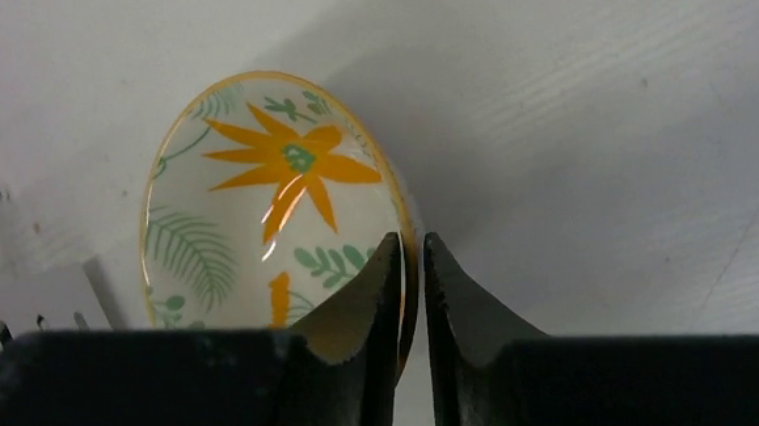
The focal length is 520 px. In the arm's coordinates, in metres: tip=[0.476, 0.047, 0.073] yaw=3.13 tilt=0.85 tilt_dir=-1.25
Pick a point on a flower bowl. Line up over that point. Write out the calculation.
Flower bowl: at (270, 180)
Spot straight below the gripper: (468, 207)
Gap right in the picture: about -0.073 m
Gap up in the picture: about 0.011 m
Picture right, in the arm's axes = (cos(yaw), sin(yaw)) = (cos(3.13), sin(3.13)) = (-1.000, 0.012)
Picture up, in the arm's axes = (-sin(yaw), cos(yaw)) = (-0.012, -1.000)
Move = gap right * picture right + gap up * picture up = -0.073 * (-1.000, 0.012) + 0.011 * (-0.012, -1.000) = (0.073, -0.012) m
Target = tip + move = (0.476, 0.047) + (0.073, -0.012) = (0.549, 0.035) m
Distance to move = sqrt(0.073^2 + (-0.012)^2) = 0.074 m
Lined up before moving (within 0.02 m)? 0.074 >= 0.02, so no
